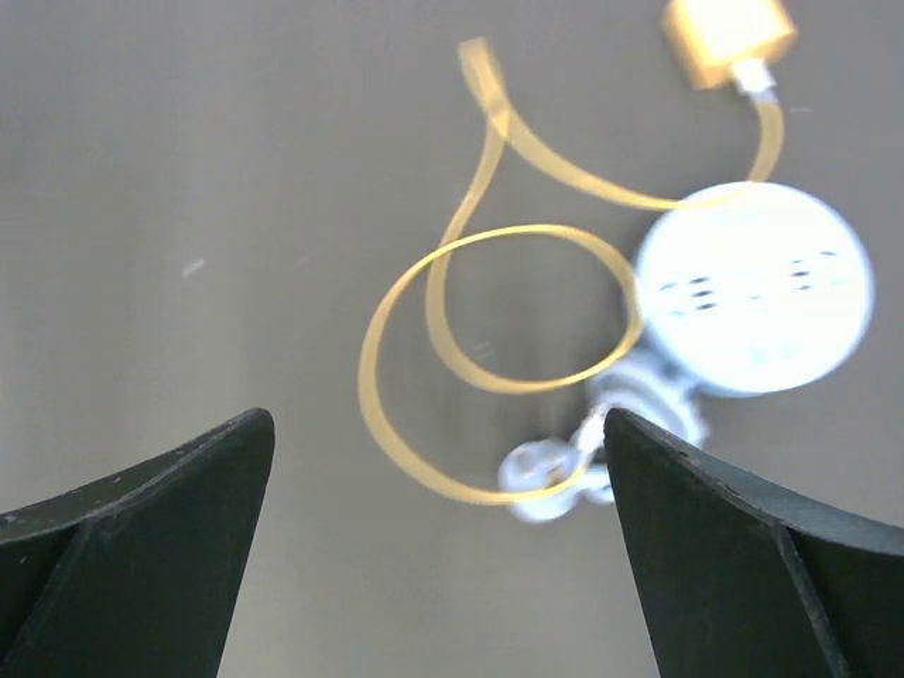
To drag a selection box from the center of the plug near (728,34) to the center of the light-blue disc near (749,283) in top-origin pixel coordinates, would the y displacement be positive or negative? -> Positive.
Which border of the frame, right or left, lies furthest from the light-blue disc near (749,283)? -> Left.
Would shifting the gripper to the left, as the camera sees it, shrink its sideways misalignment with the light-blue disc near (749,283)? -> No.
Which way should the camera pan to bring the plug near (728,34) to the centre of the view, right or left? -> Right.
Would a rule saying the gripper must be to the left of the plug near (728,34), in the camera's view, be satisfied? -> Yes.
